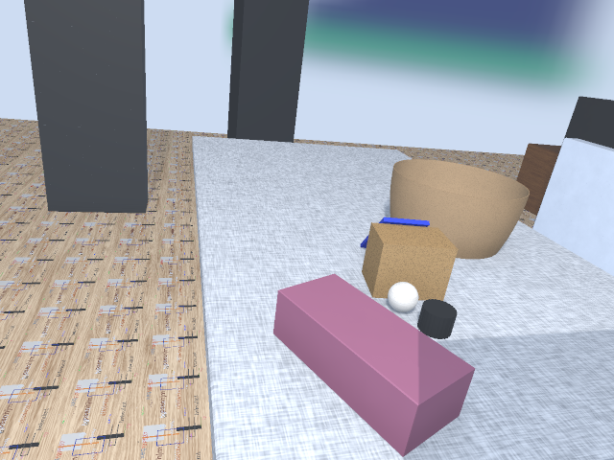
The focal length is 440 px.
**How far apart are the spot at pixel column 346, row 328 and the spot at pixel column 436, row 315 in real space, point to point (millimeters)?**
120 millimetres

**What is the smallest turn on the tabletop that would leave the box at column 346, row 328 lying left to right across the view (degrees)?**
51°

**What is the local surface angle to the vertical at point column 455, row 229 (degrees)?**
10°

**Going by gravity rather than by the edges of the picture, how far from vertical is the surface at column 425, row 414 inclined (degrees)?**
0°

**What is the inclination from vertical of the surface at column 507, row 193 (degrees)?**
4°

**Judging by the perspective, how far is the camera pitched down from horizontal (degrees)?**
23°

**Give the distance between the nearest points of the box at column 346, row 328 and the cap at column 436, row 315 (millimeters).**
63 millimetres

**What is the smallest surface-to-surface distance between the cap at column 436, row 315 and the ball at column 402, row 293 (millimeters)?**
9 millimetres

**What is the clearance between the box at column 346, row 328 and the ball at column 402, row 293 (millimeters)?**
60 millimetres

